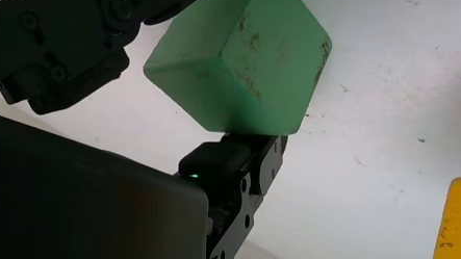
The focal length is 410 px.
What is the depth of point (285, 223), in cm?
48.7
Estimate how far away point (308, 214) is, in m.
0.411
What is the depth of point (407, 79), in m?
0.171
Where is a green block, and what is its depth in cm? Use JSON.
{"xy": [240, 58], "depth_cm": 13.9}
